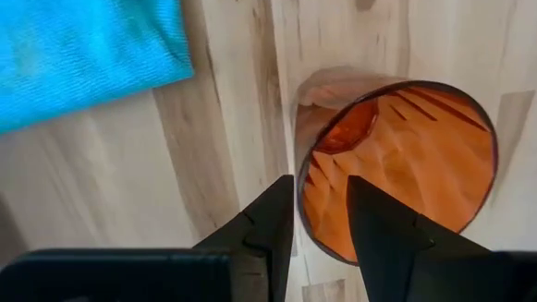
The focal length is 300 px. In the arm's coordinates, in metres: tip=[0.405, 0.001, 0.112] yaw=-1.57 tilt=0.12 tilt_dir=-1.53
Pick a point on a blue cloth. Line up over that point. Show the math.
Blue cloth: pixel (93, 42)
Spot straight below the gripper: (291, 108)
Error right in the picture ≈ -0.119 m
Error up in the picture ≈ 0.050 m
Picture right, in the arm's axes = (cos(yaw), sin(yaw)) = (cos(-1.57), sin(-1.57)) = (0.001, -1.000)
Picture up, in the arm's axes = (-sin(yaw), cos(yaw)) = (1.000, 0.001)
Move = error right × picture right + error up × picture up = -0.119 × (0.001, -1.000) + 0.050 × (1.000, 0.001) = (0.050, 0.119) m
New position = tip + move = (0.405, 0.001) + (0.050, 0.119) = (0.455, 0.120) m
Distance to move = √(0.050² + 0.119²) = 0.129 m
Lined up before the move (within 0.02 m)? 0.129 ≥ 0.02, so no
